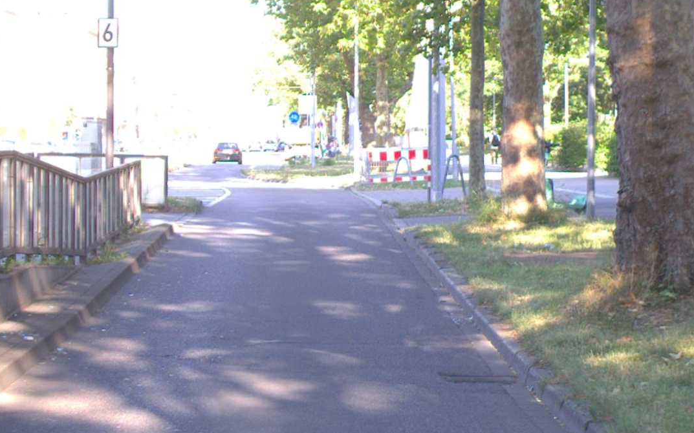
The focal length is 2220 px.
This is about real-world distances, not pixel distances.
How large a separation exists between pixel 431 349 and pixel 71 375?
3.39 meters

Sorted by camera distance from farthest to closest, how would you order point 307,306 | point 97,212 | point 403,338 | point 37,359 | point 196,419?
point 97,212, point 307,306, point 403,338, point 37,359, point 196,419

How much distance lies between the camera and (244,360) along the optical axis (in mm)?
15697

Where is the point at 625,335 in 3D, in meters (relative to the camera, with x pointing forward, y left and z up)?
(15.97, -2.00, -0.85)

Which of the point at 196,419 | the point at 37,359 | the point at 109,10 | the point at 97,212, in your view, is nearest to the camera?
the point at 196,419

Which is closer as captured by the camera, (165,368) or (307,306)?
(165,368)

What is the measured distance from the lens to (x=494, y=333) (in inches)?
724

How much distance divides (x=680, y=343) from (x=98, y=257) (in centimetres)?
1029

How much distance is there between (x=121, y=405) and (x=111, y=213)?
1241 centimetres

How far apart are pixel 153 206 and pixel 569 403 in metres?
18.5

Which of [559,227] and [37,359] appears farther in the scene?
[559,227]

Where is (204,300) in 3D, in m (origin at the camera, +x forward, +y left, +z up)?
(20.72, 1.33, -0.78)

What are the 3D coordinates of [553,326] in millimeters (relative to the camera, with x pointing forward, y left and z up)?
(16946, -1577, -836)

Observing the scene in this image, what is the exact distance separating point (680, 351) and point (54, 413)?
4.49 m

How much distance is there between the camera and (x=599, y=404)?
1277cm

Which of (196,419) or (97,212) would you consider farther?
(97,212)

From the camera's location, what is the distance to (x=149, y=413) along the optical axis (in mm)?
12409

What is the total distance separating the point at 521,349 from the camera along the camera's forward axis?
654 inches

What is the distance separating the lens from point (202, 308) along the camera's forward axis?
65.2 ft

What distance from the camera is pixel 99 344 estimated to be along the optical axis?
1660 centimetres

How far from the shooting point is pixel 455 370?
1547cm

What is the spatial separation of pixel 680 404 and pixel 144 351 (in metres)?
5.21

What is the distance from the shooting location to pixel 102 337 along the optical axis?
17.2m
